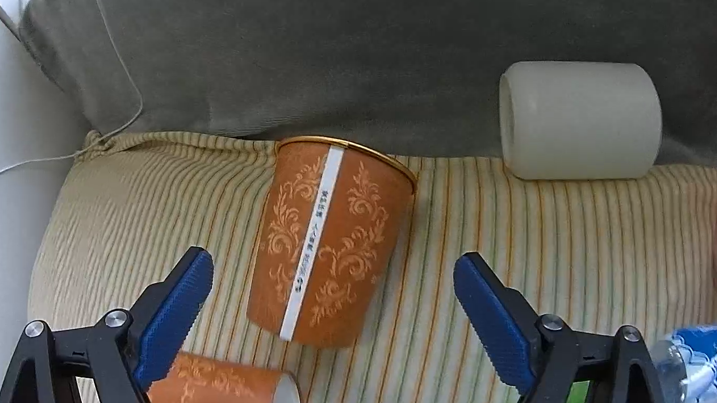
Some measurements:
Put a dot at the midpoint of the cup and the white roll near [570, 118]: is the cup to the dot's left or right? left
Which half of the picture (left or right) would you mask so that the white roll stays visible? left
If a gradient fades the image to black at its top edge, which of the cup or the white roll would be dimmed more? the white roll
